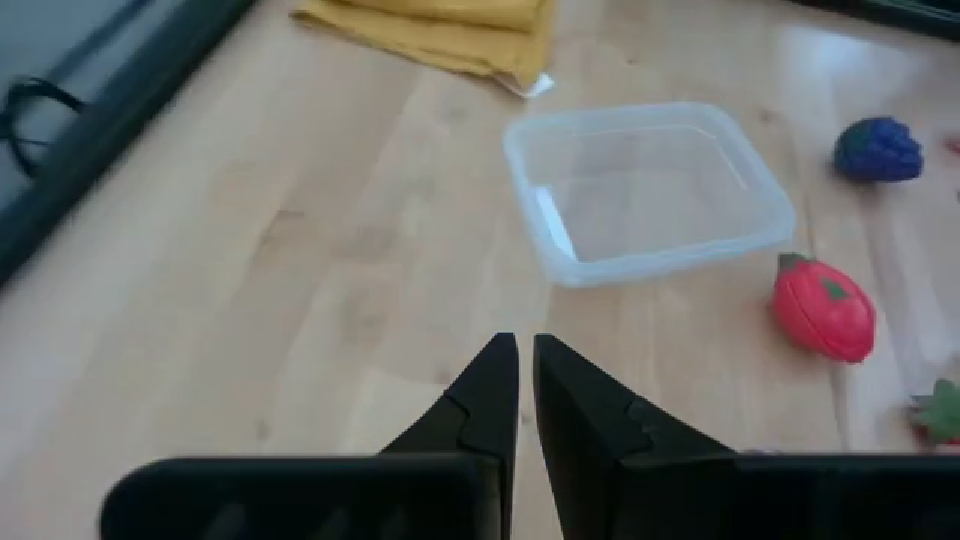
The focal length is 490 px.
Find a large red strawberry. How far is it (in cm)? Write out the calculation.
Position in the image: (825, 314)
Edge pixels: (808, 347), (839, 270)
Span in the image = sqrt((839 - 808)^2 + (347 - 270)^2) = 83 px
Actual span ≈ 5.1 cm
Distance = focal length * actual span / span in the image = 490 * 5.1 / 83 = 30.1 cm
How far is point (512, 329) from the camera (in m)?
0.303
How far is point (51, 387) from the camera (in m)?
0.251
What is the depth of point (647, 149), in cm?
39.9
